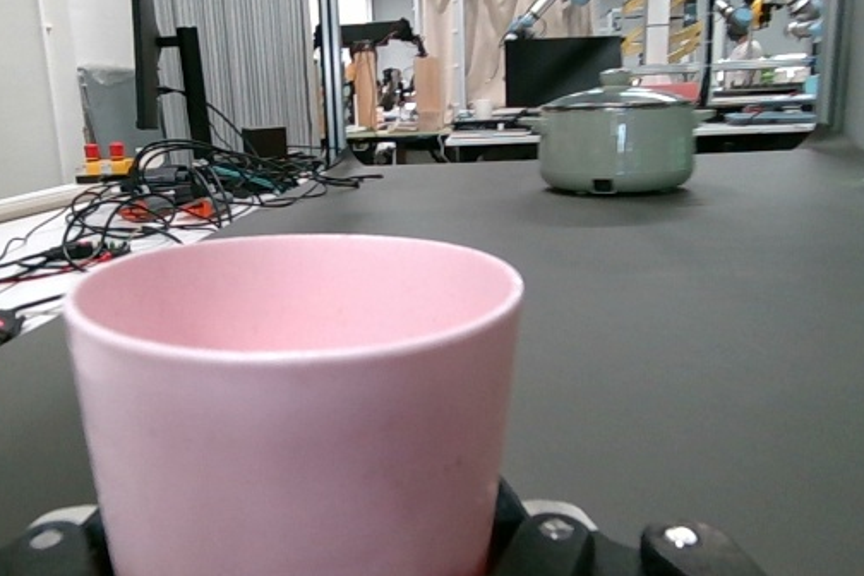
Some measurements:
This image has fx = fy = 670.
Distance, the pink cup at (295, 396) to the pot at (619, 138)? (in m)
About 1.02 meters.
